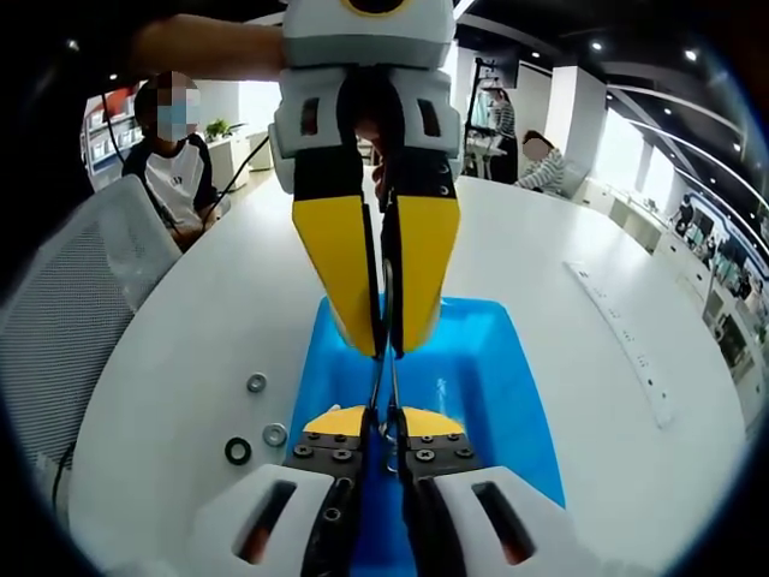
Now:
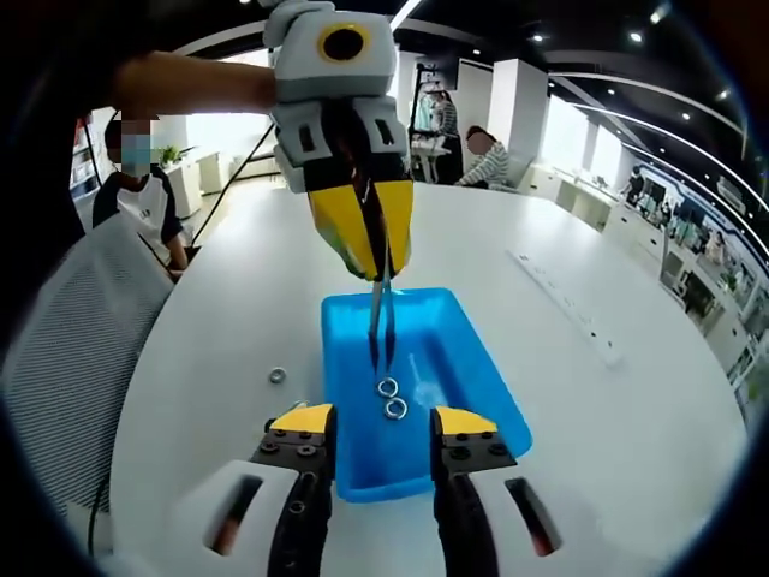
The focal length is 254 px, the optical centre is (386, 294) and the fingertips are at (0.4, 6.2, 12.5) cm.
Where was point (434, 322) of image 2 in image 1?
[477, 346]
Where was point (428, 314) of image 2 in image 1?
[471, 334]
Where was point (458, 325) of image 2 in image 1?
[507, 352]
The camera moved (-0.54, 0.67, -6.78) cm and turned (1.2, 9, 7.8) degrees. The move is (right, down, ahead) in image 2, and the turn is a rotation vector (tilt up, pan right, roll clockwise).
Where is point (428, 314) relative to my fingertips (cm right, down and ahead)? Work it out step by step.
In image 1: (471, 334)
Lens distortion: too large to triangulate
Estimated depth ≈ 25.0 cm
Right of the camera = (x - centre x) × depth / focal length = (428 - 386) × 25.0 / 254 = 4.1 cm
Down from the camera = (y - centre y) × depth / focal length = (314 - 294) × 25.0 / 254 = 2.0 cm
From the fingertips = (right, down, depth) - fingertips = (4.1, 2.0, 25.0) - (0.4, 6.2, 12.5) = (3.7, -4.2, 12.5) cm
Between the fingers? no
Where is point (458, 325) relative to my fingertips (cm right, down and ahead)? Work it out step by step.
In image 1: (507, 352)
Lens distortion: too large to triangulate
Estimated depth ≈ 22.0 cm
Right of the camera ≈ 6.4 cm
Down from the camera ≈ 2.8 cm
From the fingertips = (right, down, depth) - fingertips = (6.4, 2.8, 22.0) - (0.4, 6.2, 12.5) = (6.0, -3.4, 9.5) cm
Between the fingers? no
